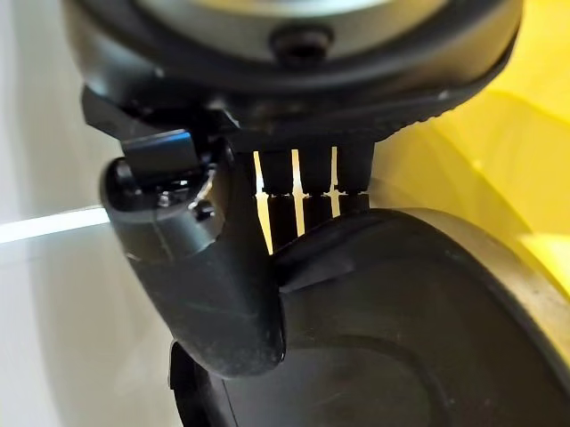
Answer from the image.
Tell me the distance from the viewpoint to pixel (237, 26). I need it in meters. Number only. 0.045
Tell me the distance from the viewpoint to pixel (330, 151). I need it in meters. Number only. 0.113
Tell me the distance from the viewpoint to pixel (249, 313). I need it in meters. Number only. 0.071
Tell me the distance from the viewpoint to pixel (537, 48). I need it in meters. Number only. 0.081
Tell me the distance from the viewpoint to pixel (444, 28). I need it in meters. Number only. 0.044
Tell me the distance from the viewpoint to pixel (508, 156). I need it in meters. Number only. 0.094
